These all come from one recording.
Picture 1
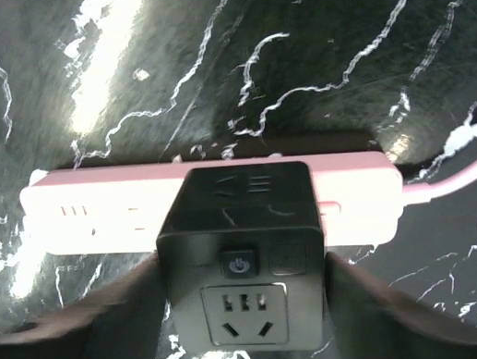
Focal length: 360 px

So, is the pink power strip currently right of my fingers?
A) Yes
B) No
B)
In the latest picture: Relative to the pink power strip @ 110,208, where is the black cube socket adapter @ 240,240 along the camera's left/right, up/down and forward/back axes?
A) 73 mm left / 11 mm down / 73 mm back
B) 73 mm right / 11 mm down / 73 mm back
B)
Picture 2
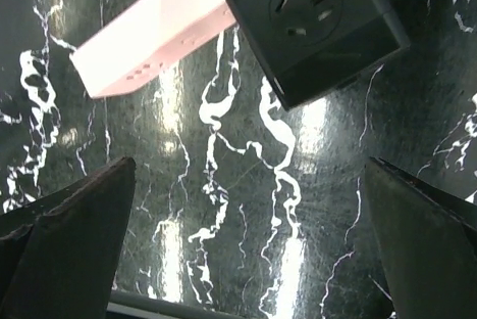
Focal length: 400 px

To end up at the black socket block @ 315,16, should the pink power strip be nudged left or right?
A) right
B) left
A)
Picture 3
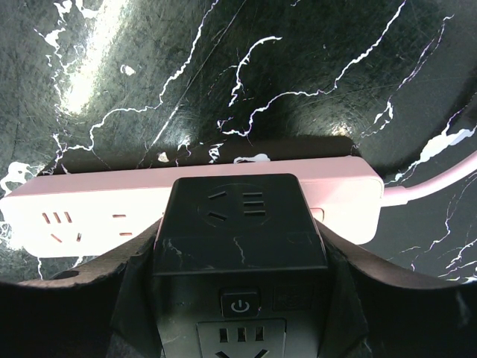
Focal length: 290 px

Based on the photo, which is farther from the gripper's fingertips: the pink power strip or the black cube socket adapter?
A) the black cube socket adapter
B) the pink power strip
B)
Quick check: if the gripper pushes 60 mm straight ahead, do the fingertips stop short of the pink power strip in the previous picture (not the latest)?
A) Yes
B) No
A)
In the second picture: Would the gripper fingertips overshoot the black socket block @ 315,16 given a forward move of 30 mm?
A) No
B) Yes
A)
